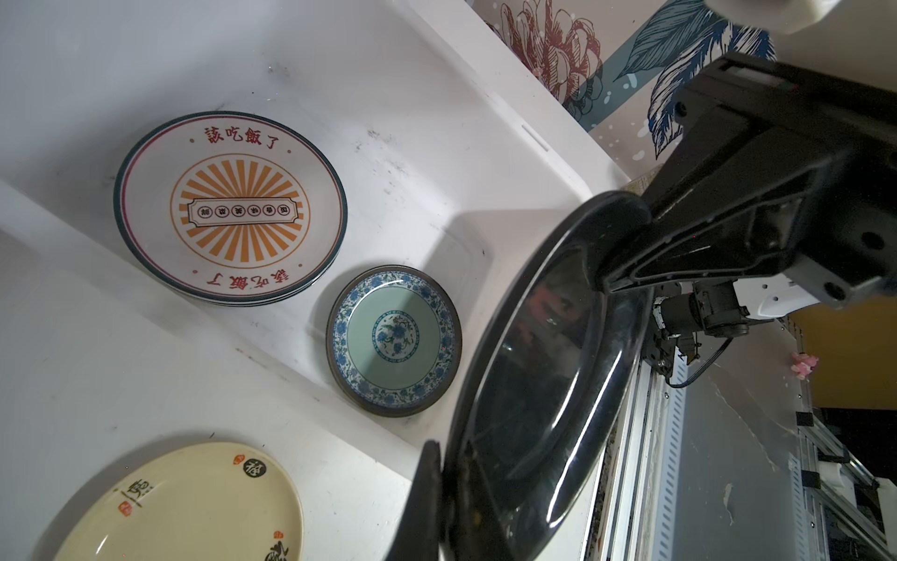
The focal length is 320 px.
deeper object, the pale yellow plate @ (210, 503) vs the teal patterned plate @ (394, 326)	The teal patterned plate.
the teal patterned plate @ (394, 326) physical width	6 inches.
